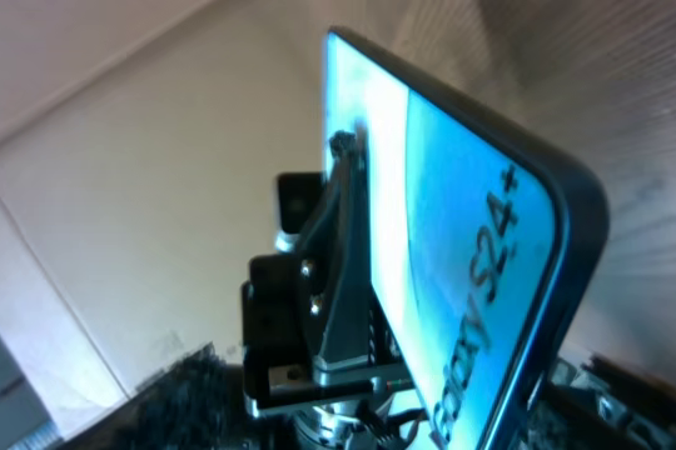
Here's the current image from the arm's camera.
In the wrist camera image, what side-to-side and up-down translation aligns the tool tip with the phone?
Right: 0.8 inches; up: 1.8 inches.
